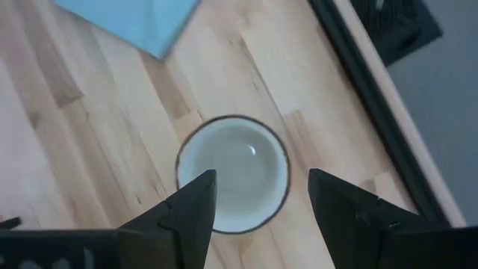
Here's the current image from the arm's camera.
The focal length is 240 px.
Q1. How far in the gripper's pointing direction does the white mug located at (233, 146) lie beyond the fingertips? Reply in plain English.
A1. The fingertips would come level with the white mug after a forward move of 8.3 cm.

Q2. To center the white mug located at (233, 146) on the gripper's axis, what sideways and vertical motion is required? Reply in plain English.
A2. To center the white mug located at (233, 146) on the tool axis, the gripper moves 1.6 cm left and 2.0 cm down.

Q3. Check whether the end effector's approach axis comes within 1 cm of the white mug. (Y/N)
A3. N.

